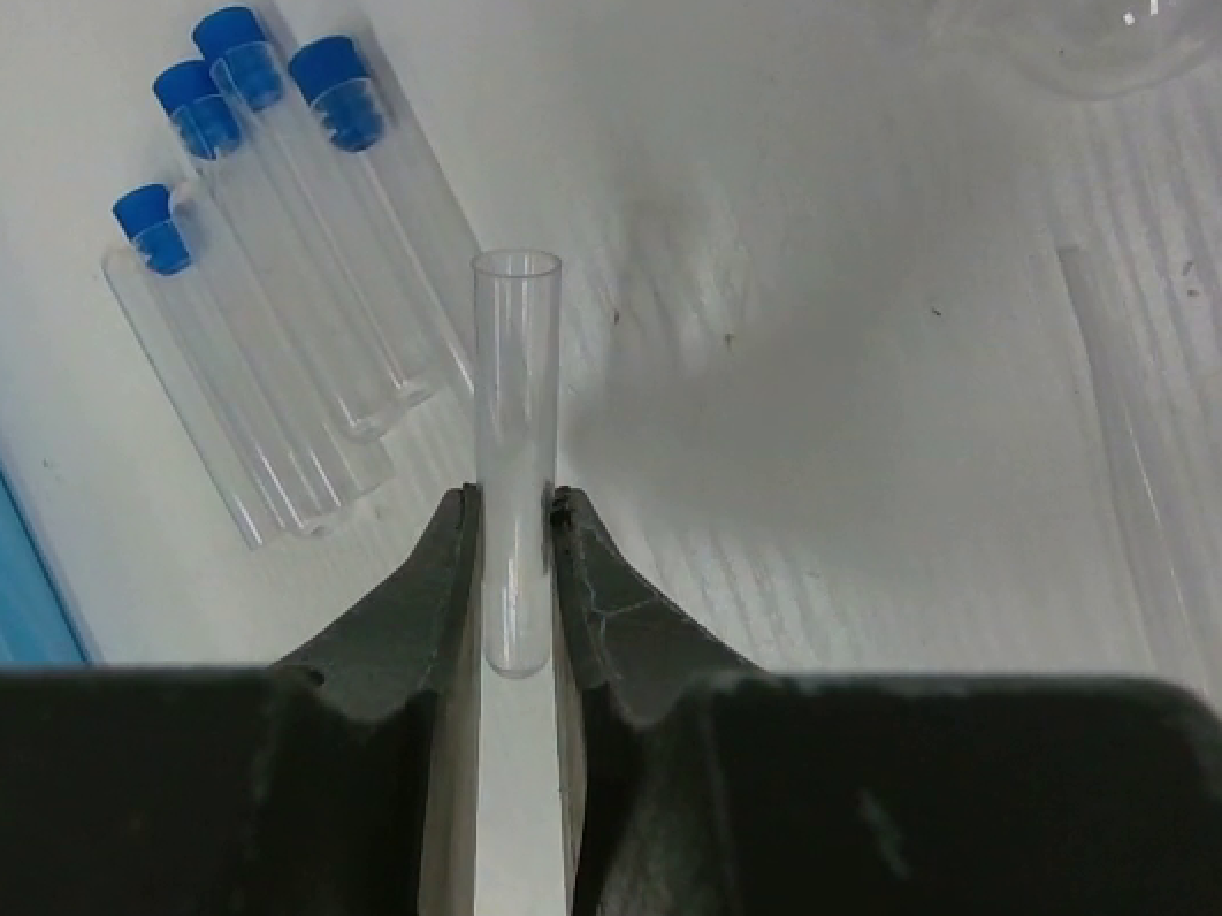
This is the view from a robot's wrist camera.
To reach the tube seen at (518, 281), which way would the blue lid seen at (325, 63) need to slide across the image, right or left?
right
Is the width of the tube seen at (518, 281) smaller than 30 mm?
yes
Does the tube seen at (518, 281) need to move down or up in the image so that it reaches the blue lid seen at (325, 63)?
up
